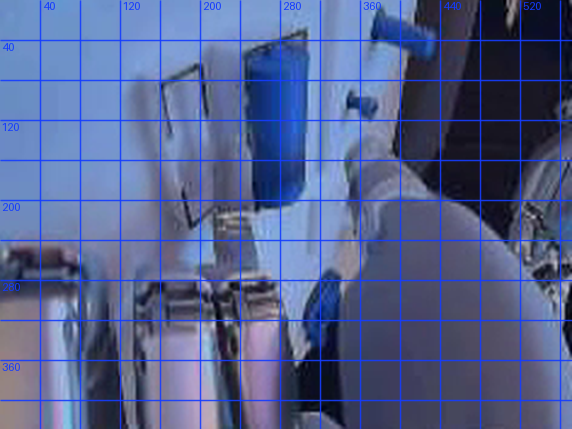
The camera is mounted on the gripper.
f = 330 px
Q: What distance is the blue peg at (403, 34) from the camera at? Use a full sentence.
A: The distance from the camera to the blue peg at (403, 34) comes out to 201 mm.
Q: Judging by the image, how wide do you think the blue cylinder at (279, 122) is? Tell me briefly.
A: Width-wise, the blue cylinder at (279, 122) comes in at 27 mm.
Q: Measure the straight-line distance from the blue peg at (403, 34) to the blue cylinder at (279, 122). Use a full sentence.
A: A straight line from the blue peg at (403, 34) to the blue cylinder at (279, 122) would be 123 mm long.
